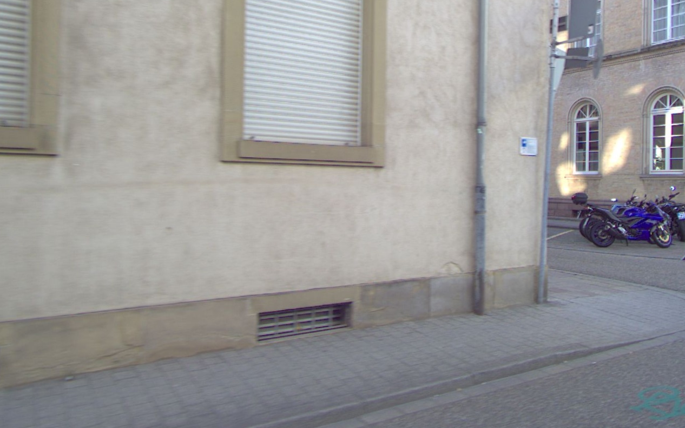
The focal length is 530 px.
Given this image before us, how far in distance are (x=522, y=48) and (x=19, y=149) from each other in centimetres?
542

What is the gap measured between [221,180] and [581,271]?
684cm

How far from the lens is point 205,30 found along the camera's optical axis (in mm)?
4411

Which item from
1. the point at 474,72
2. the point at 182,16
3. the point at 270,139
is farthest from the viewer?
the point at 474,72

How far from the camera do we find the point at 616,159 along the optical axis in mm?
18425

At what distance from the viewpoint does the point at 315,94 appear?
5.20 metres

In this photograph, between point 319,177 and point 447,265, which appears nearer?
point 319,177

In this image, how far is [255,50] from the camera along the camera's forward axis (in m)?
4.86

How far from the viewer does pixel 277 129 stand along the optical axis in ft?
16.6

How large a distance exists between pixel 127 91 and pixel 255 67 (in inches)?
46.0

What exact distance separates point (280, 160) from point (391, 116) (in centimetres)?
133

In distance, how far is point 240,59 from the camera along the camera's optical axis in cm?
481

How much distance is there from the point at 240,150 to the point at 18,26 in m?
1.81

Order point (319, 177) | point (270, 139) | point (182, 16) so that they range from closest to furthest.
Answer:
1. point (182, 16)
2. point (270, 139)
3. point (319, 177)

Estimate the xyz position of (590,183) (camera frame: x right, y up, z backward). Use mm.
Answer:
(9212, 1096, -19375)

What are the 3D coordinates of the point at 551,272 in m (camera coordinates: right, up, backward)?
(3.41, -0.92, -8.60)

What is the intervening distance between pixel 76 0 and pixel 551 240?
40.6 feet

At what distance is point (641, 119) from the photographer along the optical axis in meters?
17.6

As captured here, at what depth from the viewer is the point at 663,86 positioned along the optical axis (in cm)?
1700

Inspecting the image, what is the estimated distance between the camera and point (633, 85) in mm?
17716

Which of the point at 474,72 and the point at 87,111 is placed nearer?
the point at 87,111

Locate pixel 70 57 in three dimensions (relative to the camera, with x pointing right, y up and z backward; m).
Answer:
(-2.01, 1.11, -3.96)

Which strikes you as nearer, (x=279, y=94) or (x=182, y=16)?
(x=182, y=16)
